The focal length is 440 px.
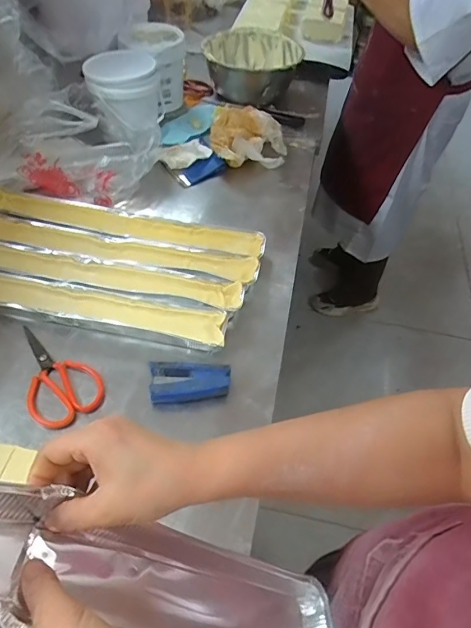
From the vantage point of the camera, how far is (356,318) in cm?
175.5

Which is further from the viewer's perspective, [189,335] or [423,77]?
[423,77]

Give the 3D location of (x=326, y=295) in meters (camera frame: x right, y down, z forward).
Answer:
(0.358, -0.074, 1.754)

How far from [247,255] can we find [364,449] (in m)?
0.528

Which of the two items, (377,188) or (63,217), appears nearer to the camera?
(63,217)

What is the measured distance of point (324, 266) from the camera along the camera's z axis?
1.948 meters

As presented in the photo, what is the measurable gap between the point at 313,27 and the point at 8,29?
3.078 feet

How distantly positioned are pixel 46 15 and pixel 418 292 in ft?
5.137

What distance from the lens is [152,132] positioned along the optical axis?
0.989m

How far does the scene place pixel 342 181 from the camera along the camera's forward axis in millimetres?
1566

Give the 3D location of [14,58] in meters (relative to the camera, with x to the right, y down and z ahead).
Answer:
(-0.470, -0.542, 0.941)

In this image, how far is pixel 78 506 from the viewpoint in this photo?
11.75 inches

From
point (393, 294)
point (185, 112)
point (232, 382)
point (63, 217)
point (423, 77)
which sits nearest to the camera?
point (232, 382)

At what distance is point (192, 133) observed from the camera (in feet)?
3.572

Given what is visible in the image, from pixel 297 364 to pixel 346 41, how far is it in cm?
109.5

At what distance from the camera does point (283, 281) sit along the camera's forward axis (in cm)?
80.0

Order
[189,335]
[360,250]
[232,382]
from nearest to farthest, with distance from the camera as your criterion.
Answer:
[232,382]
[189,335]
[360,250]

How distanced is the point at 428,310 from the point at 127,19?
1.469 metres

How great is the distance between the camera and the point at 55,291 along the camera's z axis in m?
0.730

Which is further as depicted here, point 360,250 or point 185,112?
point 360,250

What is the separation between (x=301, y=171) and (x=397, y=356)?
0.838m

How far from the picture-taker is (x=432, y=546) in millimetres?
390

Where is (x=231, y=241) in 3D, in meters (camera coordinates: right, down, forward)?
(-0.007, -0.139, 0.849)
